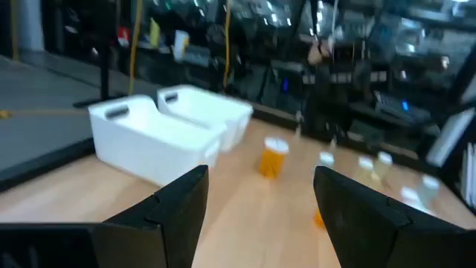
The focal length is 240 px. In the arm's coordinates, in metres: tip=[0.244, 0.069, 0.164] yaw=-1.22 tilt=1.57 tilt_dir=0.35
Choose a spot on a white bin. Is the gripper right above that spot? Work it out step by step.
White bin: at (154, 145)
Where the gripper would land: below the image
Offset right in the image ~ -0.110 m
Offset up in the image ~ 0.222 m
Image right, in the arm's axes = (cos(yaw), sin(yaw)) = (cos(-1.22), sin(-1.22)) = (0.344, -0.939)
Image up, in the arm's axes = (-sin(yaw), cos(yaw)) = (0.939, 0.344)
Move = offset right * image right + offset up * image up = -0.110 * (0.344, -0.939) + 0.222 * (0.939, 0.344) = (0.171, 0.180) m
Goal = tip + move = (0.244, 0.069) + (0.171, 0.180) = (0.415, 0.249) m
Length of the move = sqrt(0.171**2 + 0.180**2) = 0.248 m
Lined up (within 0.02 m)? 0.248 >= 0.02, so no
